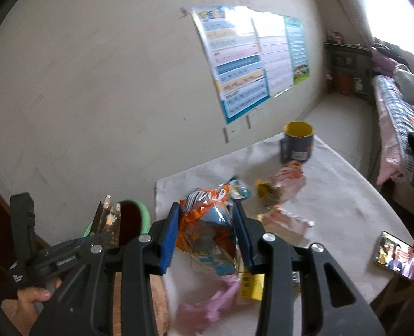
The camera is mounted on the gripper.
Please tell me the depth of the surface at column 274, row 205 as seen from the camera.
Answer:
32.5 cm
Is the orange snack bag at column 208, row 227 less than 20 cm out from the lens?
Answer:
yes
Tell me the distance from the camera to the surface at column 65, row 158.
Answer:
40.7 cm
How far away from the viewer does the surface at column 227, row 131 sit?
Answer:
80.7 cm
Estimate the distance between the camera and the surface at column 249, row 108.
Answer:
84.3 cm
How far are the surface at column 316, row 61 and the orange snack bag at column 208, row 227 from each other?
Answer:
196.6 cm
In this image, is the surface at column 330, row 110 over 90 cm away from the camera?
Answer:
yes
